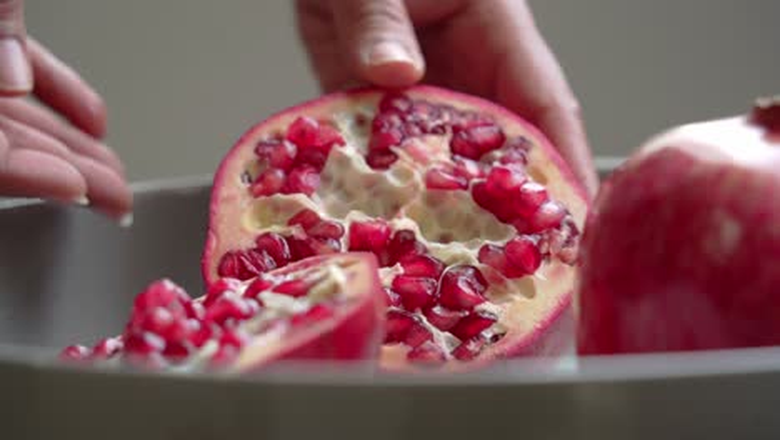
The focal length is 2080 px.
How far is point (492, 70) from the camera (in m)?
0.592
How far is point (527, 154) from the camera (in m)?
0.476
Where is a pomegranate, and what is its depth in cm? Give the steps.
Position in the image: (410, 214)
Endpoints: (220, 164), (574, 264)
Span in pixels = √((574 − 220)² + (264 − 164)²) = 368 px
True span ≈ 8.2 cm
Depth = focal length × true span / span in pixels = 2080 × 8.2 / 368 = 46.3 cm
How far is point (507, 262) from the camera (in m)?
0.450
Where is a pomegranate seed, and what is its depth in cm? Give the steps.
Position in the image: (477, 140)
Endpoints: (450, 147), (504, 135)
Span in pixels = √((504 − 450)² + (147 − 135)²) = 55 px
True span ≈ 1.3 cm
Depth = focal length × true span / span in pixels = 2080 × 1.3 / 55 = 49.2 cm
